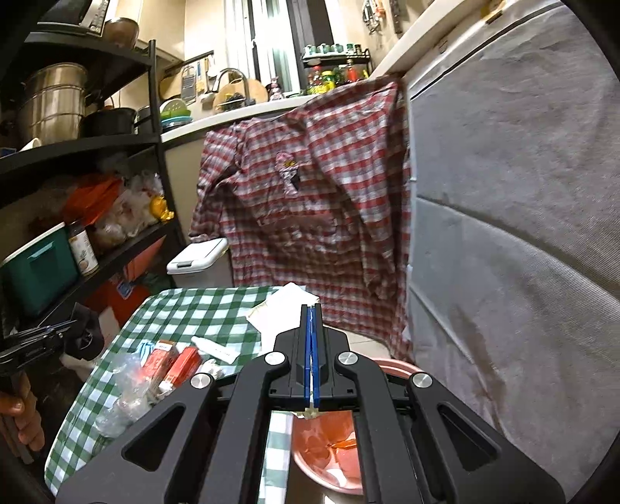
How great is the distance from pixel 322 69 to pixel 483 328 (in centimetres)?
141.6

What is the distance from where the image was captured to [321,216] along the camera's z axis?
2.294 ft

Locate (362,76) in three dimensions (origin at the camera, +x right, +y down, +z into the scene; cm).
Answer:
(28.5, -96.3, 100.0)

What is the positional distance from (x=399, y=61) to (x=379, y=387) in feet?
1.68

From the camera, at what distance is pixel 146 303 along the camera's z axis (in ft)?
1.85

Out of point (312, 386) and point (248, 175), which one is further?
point (248, 175)

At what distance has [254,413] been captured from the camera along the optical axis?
0.05 metres

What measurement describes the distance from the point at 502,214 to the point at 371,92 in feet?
1.41

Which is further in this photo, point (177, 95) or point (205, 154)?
point (177, 95)

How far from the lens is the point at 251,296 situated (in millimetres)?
569

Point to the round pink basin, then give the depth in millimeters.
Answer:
(326, 444), 417 millimeters

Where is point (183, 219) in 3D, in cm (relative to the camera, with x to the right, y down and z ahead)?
(-54.3, -14.8, 91.1)

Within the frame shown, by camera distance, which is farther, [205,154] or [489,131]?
[205,154]

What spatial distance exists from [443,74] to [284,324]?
361 millimetres

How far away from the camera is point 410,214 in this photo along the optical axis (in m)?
0.47

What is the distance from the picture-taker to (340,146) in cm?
53.6

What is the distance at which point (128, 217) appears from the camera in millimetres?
706

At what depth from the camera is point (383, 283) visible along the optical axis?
60.2cm
